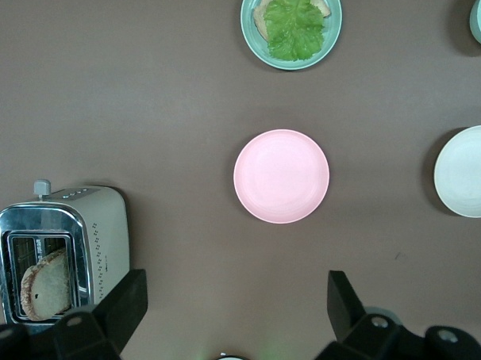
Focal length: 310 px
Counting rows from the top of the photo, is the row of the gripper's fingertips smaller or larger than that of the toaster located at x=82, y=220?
Larger.

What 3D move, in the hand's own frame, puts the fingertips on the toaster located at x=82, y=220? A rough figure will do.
28 cm left, 5 cm down, 34 cm forward.

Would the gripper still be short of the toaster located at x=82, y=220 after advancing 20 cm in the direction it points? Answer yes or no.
Yes.

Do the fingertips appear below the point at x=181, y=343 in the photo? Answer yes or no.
No.

